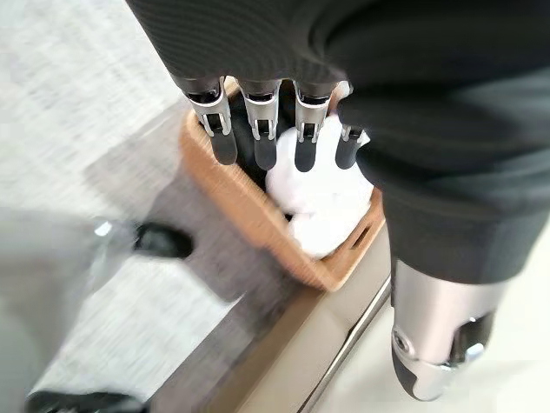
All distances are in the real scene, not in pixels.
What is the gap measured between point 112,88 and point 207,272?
1.403 feet

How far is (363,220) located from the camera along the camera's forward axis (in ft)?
1.908

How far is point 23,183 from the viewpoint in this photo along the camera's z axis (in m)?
0.491

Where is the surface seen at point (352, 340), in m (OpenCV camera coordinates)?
(0.135, 0.232, 0.451)

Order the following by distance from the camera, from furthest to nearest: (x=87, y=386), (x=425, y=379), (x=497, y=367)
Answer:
1. (x=87, y=386)
2. (x=497, y=367)
3. (x=425, y=379)

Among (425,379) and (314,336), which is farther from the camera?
(314,336)

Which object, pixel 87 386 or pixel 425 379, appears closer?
pixel 425 379

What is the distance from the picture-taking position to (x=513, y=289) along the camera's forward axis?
421mm

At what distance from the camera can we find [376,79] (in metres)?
0.057

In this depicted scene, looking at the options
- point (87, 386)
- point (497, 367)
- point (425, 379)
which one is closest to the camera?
point (425, 379)

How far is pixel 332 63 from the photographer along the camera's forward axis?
0.064 metres

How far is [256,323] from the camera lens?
632 mm

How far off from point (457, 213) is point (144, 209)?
0.595 m

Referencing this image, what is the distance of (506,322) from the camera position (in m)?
0.394

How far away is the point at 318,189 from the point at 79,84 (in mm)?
512

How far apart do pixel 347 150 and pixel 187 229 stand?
0.509 meters

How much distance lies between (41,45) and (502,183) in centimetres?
74.5

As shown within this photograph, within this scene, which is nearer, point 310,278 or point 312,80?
point 312,80

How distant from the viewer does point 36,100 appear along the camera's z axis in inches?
20.32

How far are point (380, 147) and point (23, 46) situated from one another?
726 millimetres

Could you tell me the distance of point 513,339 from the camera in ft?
1.243

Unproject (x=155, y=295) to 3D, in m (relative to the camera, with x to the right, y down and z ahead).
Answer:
(-0.244, 0.183, 0.554)

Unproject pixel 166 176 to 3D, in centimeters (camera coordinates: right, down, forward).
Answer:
(-23.1, -6.2, 59.0)
